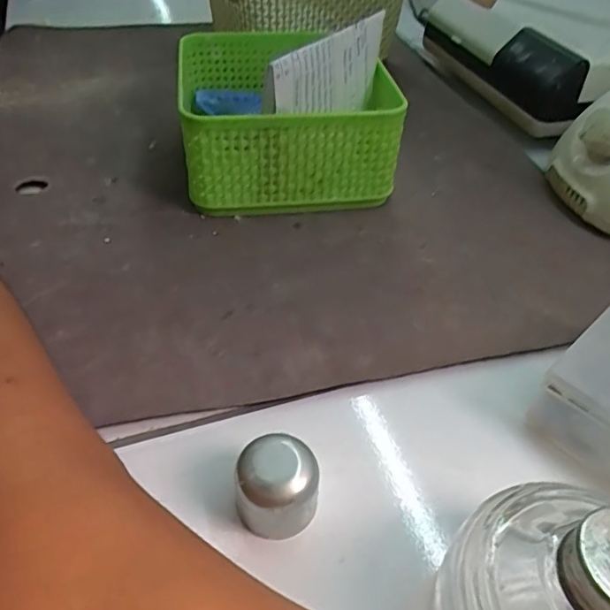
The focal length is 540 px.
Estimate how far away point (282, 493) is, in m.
0.18
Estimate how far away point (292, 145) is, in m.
0.32
